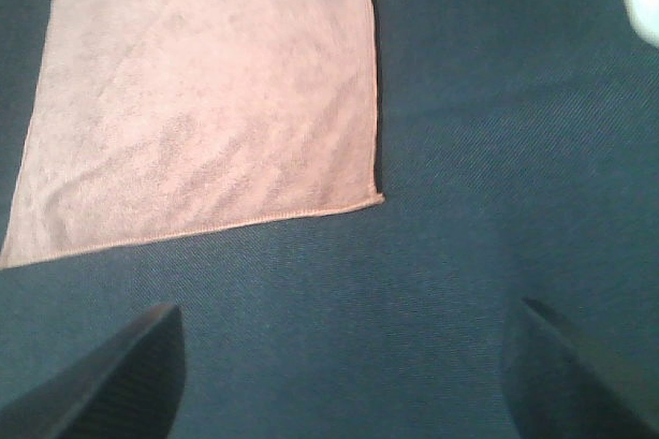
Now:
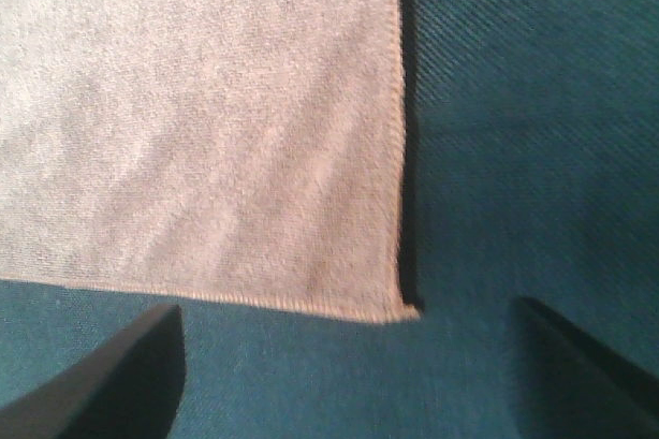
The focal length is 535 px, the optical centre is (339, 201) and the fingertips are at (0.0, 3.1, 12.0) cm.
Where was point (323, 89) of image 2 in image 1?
[335, 103]
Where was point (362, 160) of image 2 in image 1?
[355, 132]
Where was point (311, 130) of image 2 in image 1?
[328, 122]
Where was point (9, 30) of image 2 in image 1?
[130, 96]
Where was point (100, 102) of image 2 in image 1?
[193, 126]
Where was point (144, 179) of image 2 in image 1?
[218, 163]
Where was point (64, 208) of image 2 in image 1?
[151, 191]
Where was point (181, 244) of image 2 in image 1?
[238, 195]
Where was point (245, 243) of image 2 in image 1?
[283, 184]
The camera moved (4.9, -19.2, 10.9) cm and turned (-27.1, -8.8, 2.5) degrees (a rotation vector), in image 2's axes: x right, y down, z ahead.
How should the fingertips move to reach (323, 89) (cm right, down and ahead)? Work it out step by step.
Same point in image 1: (335, 103)
Lens distortion: small
With the camera's turn undone = (335, 103) rotated by (27.1, 8.8, -2.5) degrees = (417, -215)
Parallax in y = -215 − 89 = -304 px
Pixels from centre = -215 − 201 = -416 px
Depth = (focal length × move down − pixels from centre × move ahead) ÷ parallax = (535 × (-19.2) − (-416) × 10.9) ÷ (-304) = (-10272 − (-4534.4)) ÷ (-304) = -5737.6 ÷ (-304) = 18.9 cm
Right of the camera = (x − centre x) × depth ÷ focal length = (323 − 339) × 18.9 ÷ 535 = -0.6 cm
Down from the camera = (y − centre y) × depth ÷ focal length = (89 − 201) × 18.9 ÷ 535 = -4.0 cm
From the fingertips = (right, down, depth) − fingertips = (-0.6, -4.0, 18.9) − (0.0, 3.1, 12.0) = (-0.6, -7.1, 6.9) cm
Between the fingers? no
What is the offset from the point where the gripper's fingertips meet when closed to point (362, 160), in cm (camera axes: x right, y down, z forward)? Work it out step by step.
Same point in image 1: (355, 132)
Lens distortion: small
With the camera's turn undone = (355, 132) rotated by (27.1, 8.8, -2.5) degrees = (442, -174)
Parallax in y = -174 − 160 = -334 px
Pixels from centre = -174 − 201 = -375 px
Depth = (focal length × move down − pixels from centre × move ahead) ÷ parallax = (535 × (-19.2) − (-375) × 10.9) ÷ (-334) = (-10272 − (-4087.5)) ÷ (-334) = -6184.5 ÷ (-334) = 18.5 cm
Right of the camera = (x − centre x) × depth ÷ focal length = (362 − 339) × 18.5 ÷ 535 = 0.8 cm
Down from the camera = (y − centre y) × depth ÷ focal length = (160 − 201) × 18.5 ÷ 535 = -1.4 cm
From the fingertips = (right, down, depth) − fingertips = (0.8, -1.4, 18.5) − (0.0, 3.1, 12.0) = (0.8, -4.5, 6.5) cm
Between the fingers? no
